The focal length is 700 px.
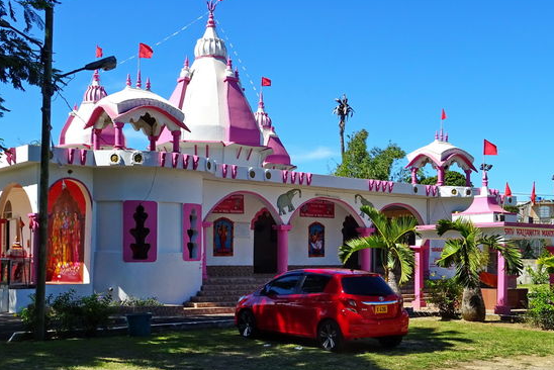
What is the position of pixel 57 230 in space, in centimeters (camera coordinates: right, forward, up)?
(-658, 2083, -138)

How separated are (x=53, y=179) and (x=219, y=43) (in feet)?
35.7

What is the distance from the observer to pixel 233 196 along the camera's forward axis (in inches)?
959

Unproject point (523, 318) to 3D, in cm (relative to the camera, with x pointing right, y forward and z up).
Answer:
(598, 1698, -326)

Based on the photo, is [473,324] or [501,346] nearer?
[501,346]

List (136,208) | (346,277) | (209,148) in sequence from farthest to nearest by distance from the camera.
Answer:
(209,148) → (136,208) → (346,277)

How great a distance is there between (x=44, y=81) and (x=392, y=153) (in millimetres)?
33591

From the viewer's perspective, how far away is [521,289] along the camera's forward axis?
1973 cm

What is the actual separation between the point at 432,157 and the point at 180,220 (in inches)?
490

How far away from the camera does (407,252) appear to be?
1728 centimetres

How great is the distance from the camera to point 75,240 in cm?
2031

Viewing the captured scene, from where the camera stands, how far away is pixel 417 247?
800 inches

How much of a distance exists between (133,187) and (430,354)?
35.1 ft

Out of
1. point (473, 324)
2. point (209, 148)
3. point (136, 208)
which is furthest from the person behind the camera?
point (209, 148)

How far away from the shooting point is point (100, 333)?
1364 centimetres

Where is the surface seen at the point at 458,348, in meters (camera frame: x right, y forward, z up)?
(3.18, 12.23, -2.86)

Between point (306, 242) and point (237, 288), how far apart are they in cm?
598

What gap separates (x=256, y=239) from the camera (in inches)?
1047

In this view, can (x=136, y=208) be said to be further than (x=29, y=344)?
Yes

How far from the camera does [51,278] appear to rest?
20841mm

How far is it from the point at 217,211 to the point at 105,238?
5.47 metres

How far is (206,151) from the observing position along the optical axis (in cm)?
2528

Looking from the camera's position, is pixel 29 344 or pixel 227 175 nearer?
pixel 29 344
